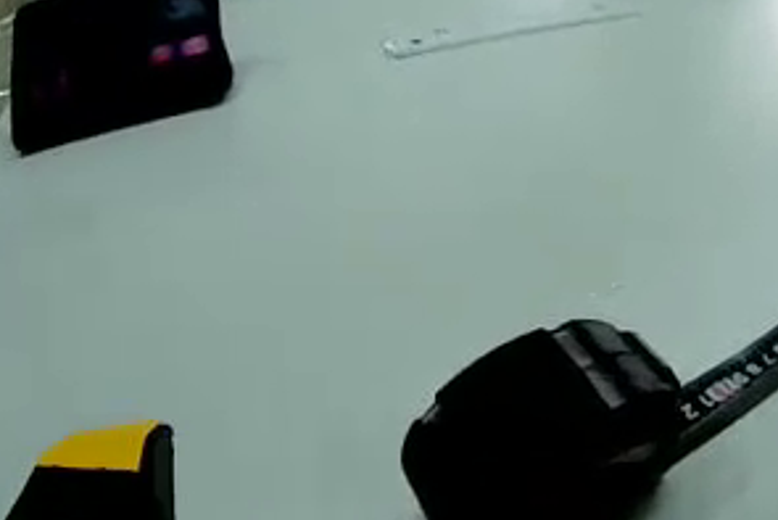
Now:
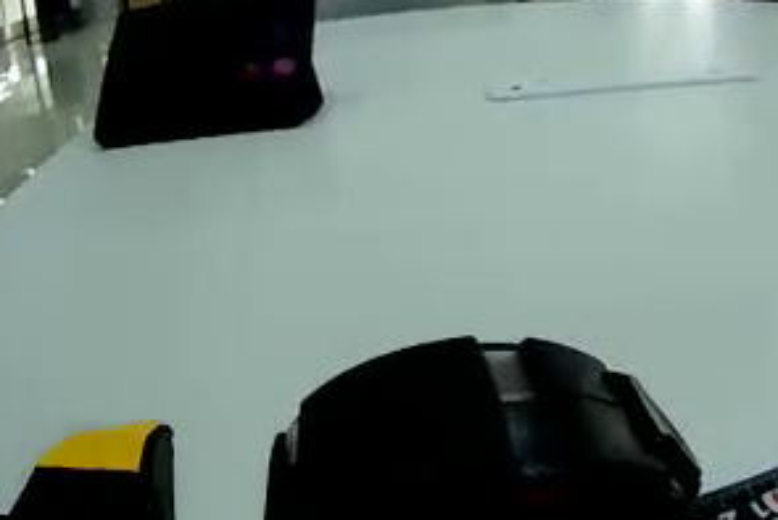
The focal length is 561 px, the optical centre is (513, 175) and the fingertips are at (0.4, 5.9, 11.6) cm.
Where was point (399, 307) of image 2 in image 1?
[356, 277]
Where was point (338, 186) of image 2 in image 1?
[266, 163]
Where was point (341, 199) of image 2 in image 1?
[272, 177]
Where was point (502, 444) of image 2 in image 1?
[593, 394]
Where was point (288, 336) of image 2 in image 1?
[260, 319]
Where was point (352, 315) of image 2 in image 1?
[313, 289]
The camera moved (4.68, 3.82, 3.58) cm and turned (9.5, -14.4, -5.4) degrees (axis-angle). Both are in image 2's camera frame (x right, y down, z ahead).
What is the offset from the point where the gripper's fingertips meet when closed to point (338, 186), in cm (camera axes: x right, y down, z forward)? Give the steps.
In image 1: (266, 163)
Lens distortion: too large to triangulate
Depth ≈ 35.0 cm
Right of the camera ≈ -11.3 cm
Down from the camera ≈ 0.7 cm
Offset = (right, down, depth) - fingertips = (-11.3, 0.7, 35.0) - (0.4, 5.9, 11.6) = (-11.7, -5.2, 23.4) cm
Between the fingers? no
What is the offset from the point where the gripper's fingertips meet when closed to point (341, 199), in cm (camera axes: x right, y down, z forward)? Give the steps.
In image 1: (272, 177)
Lens distortion: too large to triangulate
Depth ≈ 33.3 cm
Right of the camera ≈ -10.6 cm
Down from the camera ≈ 1.5 cm
Offset = (right, down, depth) - fingertips = (-10.6, 1.5, 33.3) - (0.4, 5.9, 11.6) = (-11.0, -4.4, 21.7) cm
Between the fingers? no
